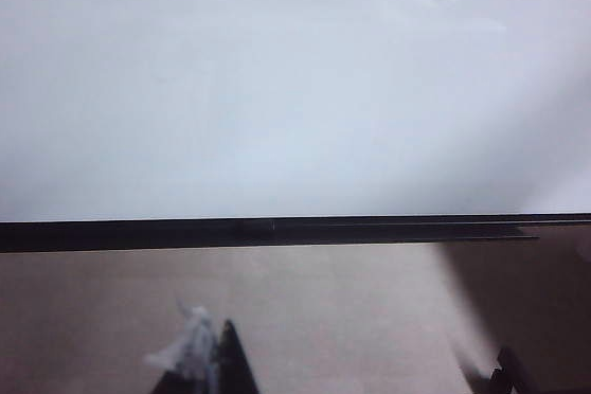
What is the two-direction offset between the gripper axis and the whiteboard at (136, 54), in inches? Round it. left 4 inches, down 2 inches
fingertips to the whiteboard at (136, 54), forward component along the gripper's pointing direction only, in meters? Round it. 0.32 meters
